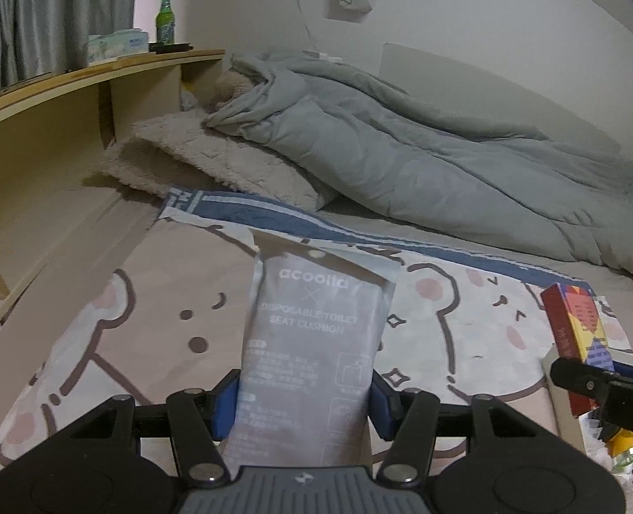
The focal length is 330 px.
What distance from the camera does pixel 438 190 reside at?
2.296 ft

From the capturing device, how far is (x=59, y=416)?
22.8 cm

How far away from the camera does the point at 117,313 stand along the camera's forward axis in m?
0.36

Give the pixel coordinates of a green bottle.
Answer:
(164, 16)

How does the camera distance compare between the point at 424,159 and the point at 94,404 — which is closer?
the point at 94,404

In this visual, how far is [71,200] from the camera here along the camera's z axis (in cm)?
57.8

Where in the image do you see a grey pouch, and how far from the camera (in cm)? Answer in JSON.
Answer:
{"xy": [317, 344], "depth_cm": 12.9}

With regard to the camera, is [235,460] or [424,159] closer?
[235,460]

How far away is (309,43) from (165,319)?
1063mm

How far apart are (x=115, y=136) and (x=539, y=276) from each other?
4.074 feet

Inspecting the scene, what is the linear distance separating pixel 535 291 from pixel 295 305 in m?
0.61

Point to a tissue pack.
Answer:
[116, 45]

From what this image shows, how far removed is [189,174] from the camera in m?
0.61

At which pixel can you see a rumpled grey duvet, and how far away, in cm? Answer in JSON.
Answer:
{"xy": [413, 155], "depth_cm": 74.6}

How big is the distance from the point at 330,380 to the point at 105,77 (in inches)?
27.32

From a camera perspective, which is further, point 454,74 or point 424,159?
point 454,74

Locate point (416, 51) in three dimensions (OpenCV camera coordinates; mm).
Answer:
(355, -744, 968)

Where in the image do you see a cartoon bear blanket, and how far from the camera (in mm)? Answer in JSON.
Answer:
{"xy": [96, 330], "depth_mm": 324}

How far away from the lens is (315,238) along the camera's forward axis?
58.8cm

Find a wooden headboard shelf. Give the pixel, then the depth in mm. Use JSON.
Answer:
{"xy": [83, 74], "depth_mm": 417}

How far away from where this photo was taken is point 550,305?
0.566 feet

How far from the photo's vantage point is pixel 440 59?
967 millimetres

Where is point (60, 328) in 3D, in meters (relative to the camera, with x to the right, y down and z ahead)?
(-0.346, 0.084, 0.338)
